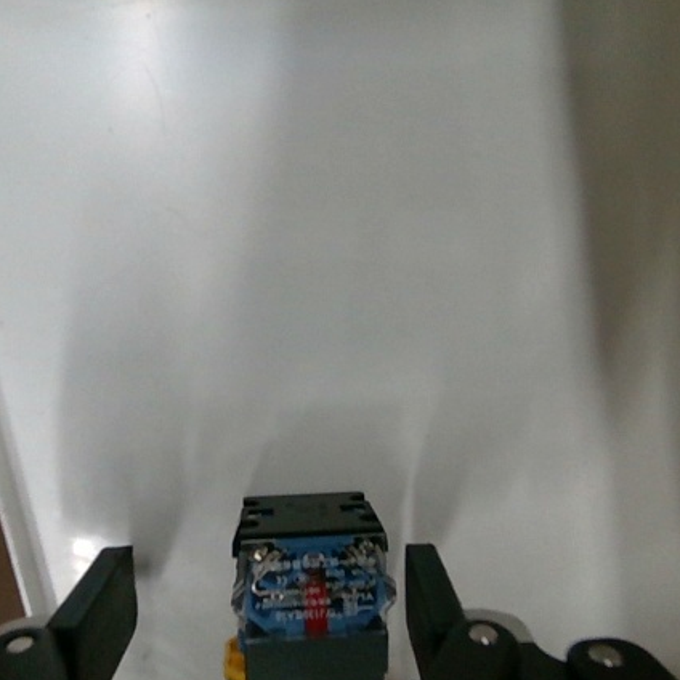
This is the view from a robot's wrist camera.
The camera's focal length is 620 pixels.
[INFO] the yellow button at 234,664 distance from viewpoint: 13.6 centimeters
[INFO] the yellow button at 234,664 offset left or right: left by 0.6 centimeters
